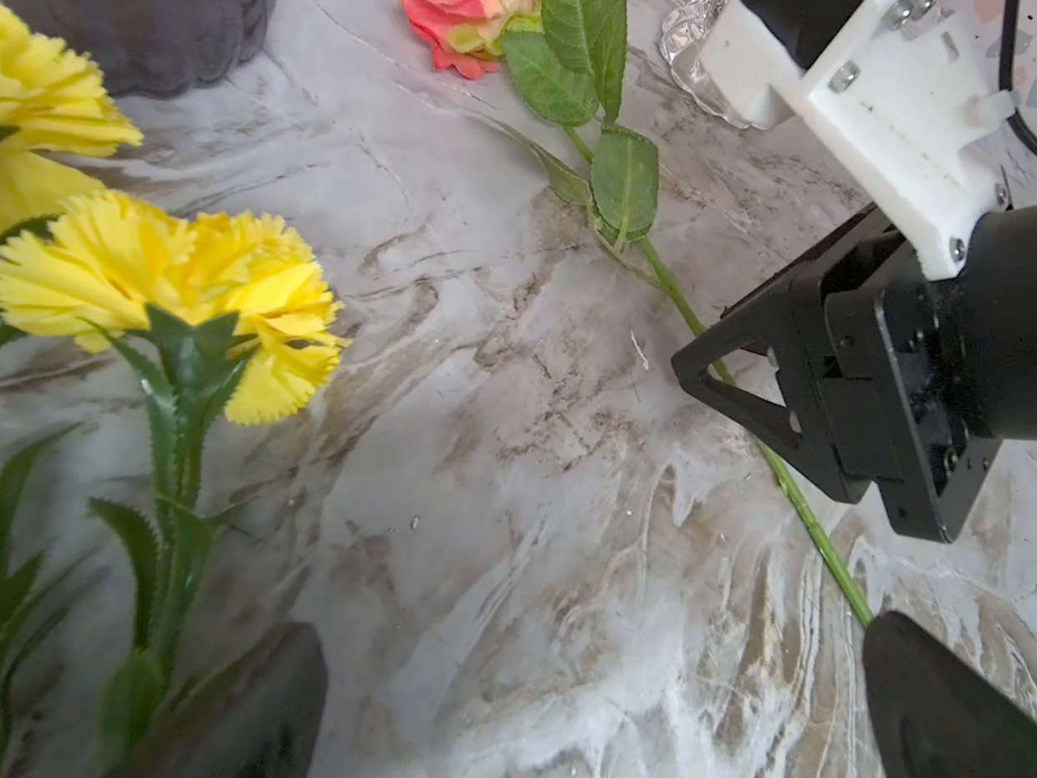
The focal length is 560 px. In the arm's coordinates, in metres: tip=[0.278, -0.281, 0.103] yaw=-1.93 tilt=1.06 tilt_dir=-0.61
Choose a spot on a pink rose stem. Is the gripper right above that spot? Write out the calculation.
Pink rose stem: at (660, 268)
Where the gripper would land: (469, 660)
Error right in the picture ≈ 0.070 m
Error up in the picture ≈ 0.147 m
Picture right, in the arm's axes = (cos(yaw), sin(yaw)) = (cos(-1.93), sin(-1.93)) = (-0.352, -0.936)
Picture up, in the arm's axes = (-sin(yaw), cos(yaw)) = (0.936, -0.352)
Move = error right × picture right + error up × picture up = 0.070 × (-0.352, -0.936) + 0.147 × (0.936, -0.352) = (0.113, -0.117) m
Target = tip + move = (0.278, -0.281) + (0.113, -0.117) = (0.391, -0.398) m
Distance to move = √(0.113² + (-0.117)²) = 0.163 m
Lined up (within 0.02 m)? 0.163 ≥ 0.02, so no
